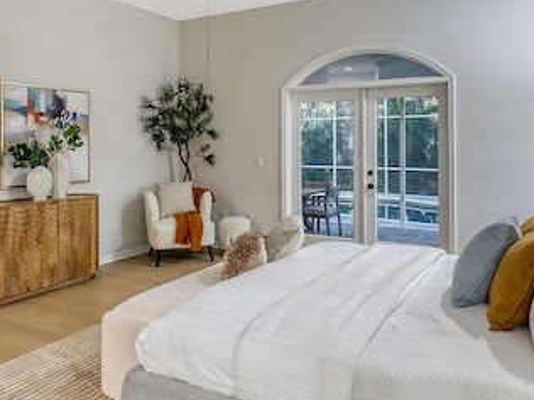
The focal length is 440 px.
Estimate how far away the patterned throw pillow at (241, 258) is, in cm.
251.2
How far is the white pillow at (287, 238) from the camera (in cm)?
274.4
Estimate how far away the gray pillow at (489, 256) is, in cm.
187.6
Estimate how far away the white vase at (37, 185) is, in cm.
418.0
